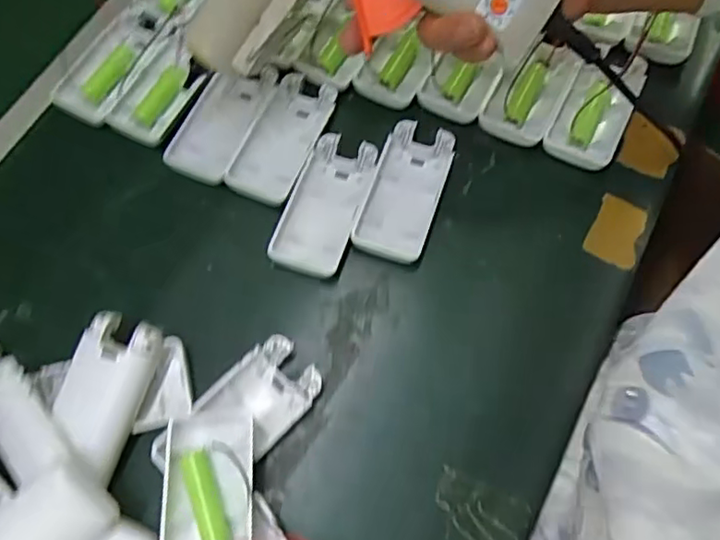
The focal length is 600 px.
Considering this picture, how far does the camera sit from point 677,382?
22.0 centimetres

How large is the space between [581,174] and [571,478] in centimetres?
19.2

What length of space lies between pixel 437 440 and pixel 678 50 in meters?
0.323

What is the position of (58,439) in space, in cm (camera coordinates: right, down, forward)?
(-15.6, 8.8, 31.2)

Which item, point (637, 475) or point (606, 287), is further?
point (606, 287)

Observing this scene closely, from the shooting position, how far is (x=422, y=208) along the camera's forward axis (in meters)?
0.390

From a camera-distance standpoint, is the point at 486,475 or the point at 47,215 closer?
the point at 486,475

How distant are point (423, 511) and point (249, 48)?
27.8cm

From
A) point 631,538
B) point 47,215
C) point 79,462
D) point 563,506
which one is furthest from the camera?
point 47,215

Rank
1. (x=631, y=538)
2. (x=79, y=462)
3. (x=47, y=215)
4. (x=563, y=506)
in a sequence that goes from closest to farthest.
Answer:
1. (x=631, y=538)
2. (x=79, y=462)
3. (x=563, y=506)
4. (x=47, y=215)

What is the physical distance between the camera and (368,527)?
0.327m

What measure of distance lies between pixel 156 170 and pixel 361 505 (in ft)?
0.816

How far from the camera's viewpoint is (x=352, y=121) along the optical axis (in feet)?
1.370

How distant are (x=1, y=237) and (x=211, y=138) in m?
0.149

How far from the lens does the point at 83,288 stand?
1.254 ft

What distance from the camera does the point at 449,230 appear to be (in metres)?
0.389

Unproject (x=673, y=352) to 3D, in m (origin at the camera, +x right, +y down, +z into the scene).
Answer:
(0.117, 0.031, 0.228)

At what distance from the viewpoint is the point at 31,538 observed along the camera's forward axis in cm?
29.4

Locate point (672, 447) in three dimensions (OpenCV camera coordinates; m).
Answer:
(0.108, 0.061, 0.211)

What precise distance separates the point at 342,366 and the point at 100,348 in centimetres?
13.6

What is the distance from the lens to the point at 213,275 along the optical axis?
0.379 meters

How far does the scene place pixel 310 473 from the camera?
335 millimetres
